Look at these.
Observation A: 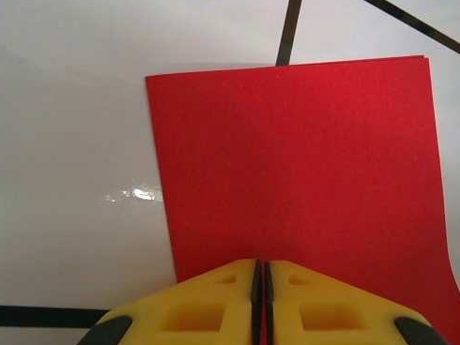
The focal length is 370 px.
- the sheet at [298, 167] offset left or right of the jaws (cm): 0.9 to the right
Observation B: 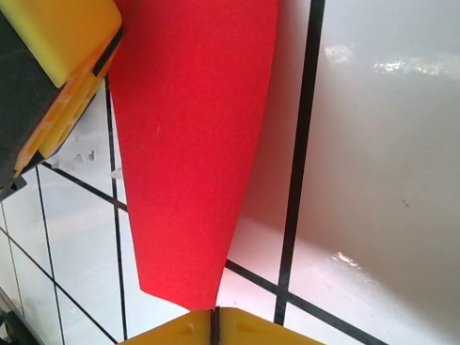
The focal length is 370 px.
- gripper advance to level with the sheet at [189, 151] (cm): 5.7
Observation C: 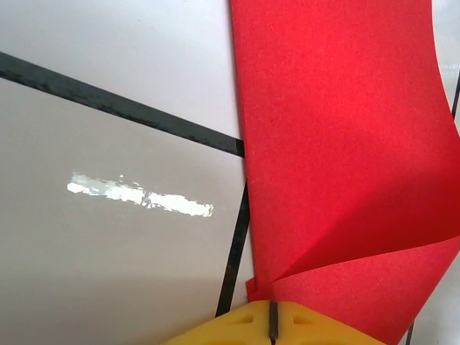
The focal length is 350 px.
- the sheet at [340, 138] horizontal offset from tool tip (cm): 2.0 to the right
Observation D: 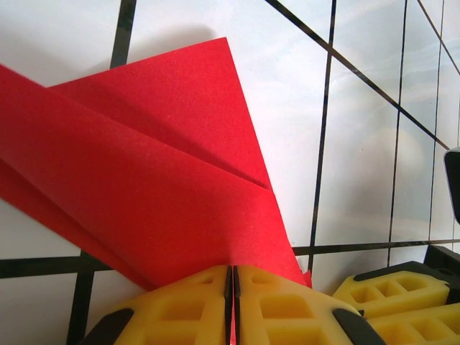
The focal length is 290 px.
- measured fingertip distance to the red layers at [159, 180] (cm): 4.2
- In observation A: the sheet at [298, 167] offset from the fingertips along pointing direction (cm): 2.0
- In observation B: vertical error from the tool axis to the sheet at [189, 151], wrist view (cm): 2.6 up
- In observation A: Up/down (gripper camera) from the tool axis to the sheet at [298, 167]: up
